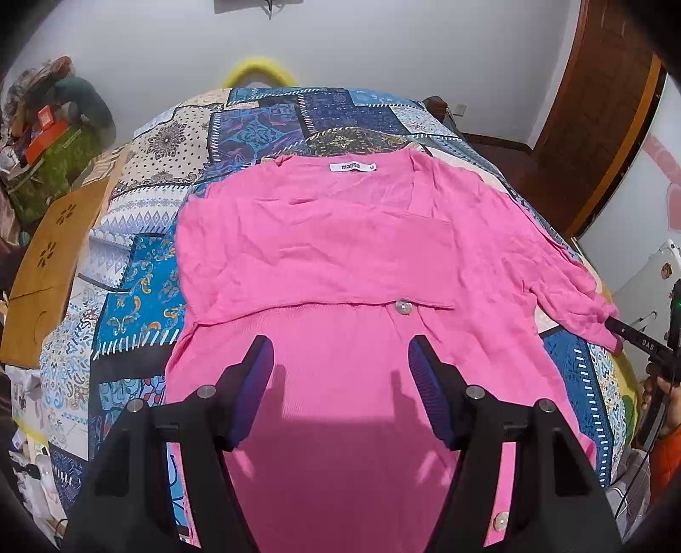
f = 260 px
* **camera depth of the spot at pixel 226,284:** 0.19 meters
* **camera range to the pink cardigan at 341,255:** 0.21 meters
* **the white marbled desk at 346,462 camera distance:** Not in frame
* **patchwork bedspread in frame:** Yep
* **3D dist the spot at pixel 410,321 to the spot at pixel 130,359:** 0.24 meters
